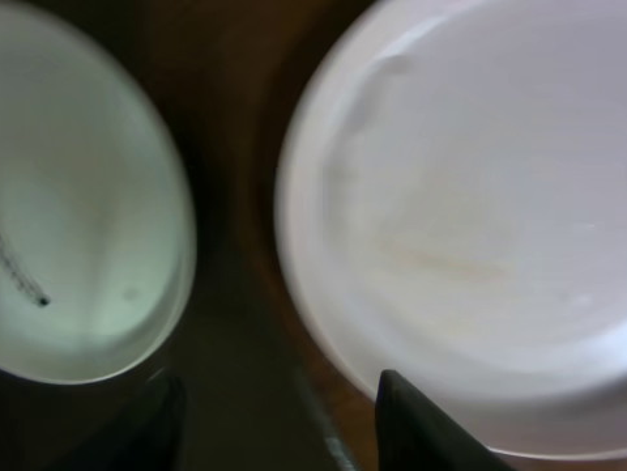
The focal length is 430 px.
> From where the camera sits, does the spot at pixel (200, 452) lie nearer than the spot at pixel (379, 60)? Yes or no?
no
> From where the camera sits, does the spot at pixel (584, 200) lie nearer than the spot at pixel (118, 433)? Yes or no?
no
> Give me the depth of the spot at pixel (568, 253). Answer in mm.
174 millimeters
> What's the depth to the spot at pixel (388, 175)? Answer in mm.
183 millimeters
> Estimate how far from the lens the spot at pixel (456, 148) is. Answer in mm.
177 millimeters
